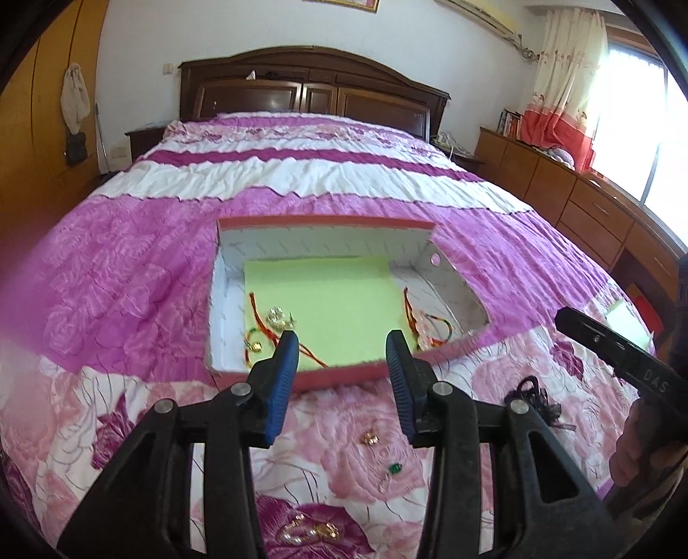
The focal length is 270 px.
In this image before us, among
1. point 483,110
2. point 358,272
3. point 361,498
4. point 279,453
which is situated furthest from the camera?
point 483,110

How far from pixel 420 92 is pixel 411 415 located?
2230mm

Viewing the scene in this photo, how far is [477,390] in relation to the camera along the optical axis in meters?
0.230

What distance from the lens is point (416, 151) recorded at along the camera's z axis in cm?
128.1

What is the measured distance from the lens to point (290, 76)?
144.0 centimetres

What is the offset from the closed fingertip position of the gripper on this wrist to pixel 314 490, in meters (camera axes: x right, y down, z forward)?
(-0.018, 0.122, 0.013)

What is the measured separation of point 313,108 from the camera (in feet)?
5.072

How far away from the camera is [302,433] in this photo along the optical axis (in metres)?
0.182

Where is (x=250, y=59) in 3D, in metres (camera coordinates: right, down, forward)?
(-0.608, -1.465, 1.289)

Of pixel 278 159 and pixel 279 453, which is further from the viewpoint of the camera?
pixel 278 159

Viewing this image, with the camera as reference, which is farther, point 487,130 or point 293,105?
point 487,130

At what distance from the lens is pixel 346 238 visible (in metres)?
0.319

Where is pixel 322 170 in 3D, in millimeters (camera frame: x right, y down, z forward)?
(-46, -290, 696)

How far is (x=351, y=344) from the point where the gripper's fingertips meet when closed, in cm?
13.8

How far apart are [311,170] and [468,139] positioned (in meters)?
2.038

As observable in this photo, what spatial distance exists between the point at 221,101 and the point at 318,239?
172.6 cm

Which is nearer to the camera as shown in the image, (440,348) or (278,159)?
(440,348)

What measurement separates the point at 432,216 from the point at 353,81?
1601 millimetres

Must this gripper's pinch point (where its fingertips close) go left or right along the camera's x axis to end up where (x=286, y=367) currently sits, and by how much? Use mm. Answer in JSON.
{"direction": "left", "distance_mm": 20}

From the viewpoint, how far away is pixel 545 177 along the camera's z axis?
134.2cm

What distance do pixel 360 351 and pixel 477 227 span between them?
0.467 m

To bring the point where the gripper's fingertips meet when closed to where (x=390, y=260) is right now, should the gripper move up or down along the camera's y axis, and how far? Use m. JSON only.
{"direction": "up", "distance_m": 0.054}

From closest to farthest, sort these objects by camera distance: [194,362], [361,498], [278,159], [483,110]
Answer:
[361,498]
[194,362]
[278,159]
[483,110]

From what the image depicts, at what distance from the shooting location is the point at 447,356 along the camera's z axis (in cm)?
24.6

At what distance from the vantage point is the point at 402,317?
0.987 feet

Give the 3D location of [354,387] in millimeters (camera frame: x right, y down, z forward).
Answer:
(14, 103, 226)

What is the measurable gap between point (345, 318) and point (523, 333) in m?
0.252
